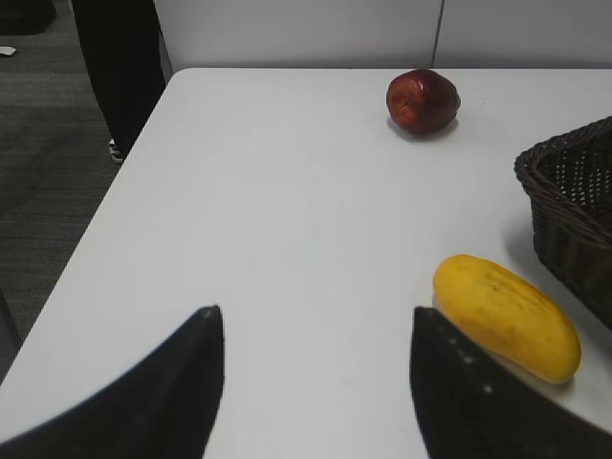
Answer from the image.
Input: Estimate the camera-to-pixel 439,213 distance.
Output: 481 millimeters.
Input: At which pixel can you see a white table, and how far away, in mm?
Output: 288,211, 492 millimeters
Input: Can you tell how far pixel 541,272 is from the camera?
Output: 425 millimeters.
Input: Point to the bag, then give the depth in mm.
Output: Bag not found.
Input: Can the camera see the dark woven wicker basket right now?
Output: Yes.
